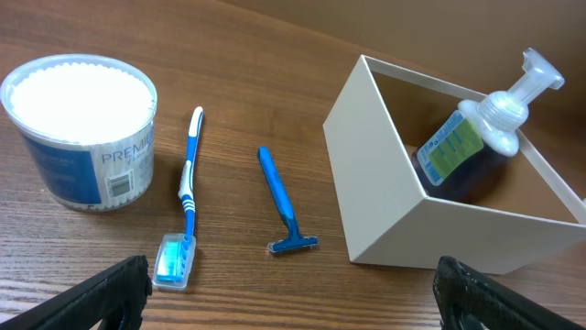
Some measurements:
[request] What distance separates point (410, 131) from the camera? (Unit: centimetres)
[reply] approximately 39.9 centimeters
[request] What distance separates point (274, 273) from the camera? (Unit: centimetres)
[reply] approximately 23.5 centimeters
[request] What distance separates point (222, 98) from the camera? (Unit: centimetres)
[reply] approximately 35.3 centimeters
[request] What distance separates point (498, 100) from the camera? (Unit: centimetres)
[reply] approximately 29.2 centimeters
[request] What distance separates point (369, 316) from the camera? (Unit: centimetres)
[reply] approximately 23.8 centimeters
